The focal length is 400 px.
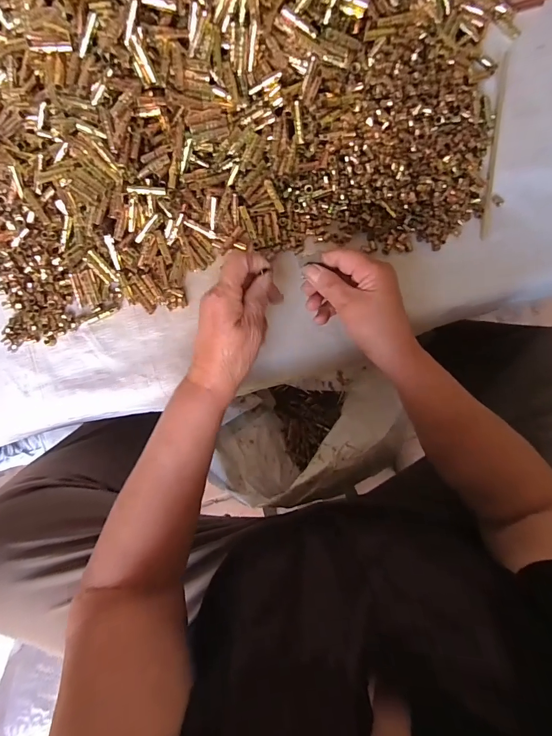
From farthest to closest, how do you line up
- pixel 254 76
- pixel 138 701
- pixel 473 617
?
pixel 254 76 > pixel 473 617 > pixel 138 701

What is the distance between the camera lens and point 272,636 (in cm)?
29.3

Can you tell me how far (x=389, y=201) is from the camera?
0.451m

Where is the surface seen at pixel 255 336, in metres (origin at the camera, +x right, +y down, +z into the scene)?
(-0.019, -0.029, 0.366)

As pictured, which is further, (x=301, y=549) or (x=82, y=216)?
(x=82, y=216)

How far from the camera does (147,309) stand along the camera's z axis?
0.461 meters

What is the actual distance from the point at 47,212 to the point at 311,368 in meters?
0.400

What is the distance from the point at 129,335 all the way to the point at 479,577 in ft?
1.356

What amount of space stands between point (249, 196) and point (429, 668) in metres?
0.457

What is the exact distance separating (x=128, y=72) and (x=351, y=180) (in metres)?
0.252

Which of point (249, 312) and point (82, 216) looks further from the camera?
point (82, 216)

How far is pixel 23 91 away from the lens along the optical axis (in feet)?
1.377

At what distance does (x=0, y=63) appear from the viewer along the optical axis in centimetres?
43.8

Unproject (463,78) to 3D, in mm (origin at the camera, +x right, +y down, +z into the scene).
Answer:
(212, -327, 448)

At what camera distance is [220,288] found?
0.359 metres

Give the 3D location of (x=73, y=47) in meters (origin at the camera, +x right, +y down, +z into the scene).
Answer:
(-0.200, -0.316, 0.391)

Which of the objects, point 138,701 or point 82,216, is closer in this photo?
point 138,701

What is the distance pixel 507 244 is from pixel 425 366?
218mm

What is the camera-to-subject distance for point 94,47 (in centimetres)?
39.3

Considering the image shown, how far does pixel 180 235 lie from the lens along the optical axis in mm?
454

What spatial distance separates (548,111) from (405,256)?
0.238 meters

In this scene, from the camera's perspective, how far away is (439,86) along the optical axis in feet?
1.387

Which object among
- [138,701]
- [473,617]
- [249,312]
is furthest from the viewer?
[249,312]
